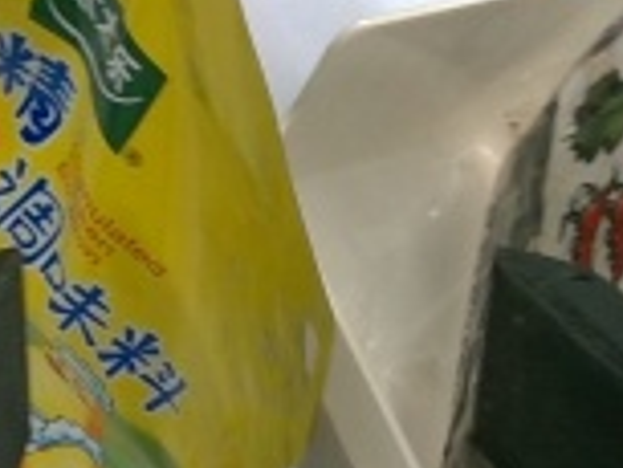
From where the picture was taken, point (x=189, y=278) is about 146 millimetres away.
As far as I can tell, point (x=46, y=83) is 151 millimetres from the camera.
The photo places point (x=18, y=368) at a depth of 92 millimetres.
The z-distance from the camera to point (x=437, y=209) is 355 millimetres.
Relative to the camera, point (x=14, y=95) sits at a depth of 157 millimetres.
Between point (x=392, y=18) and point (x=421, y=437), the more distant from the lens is point (x=421, y=437).
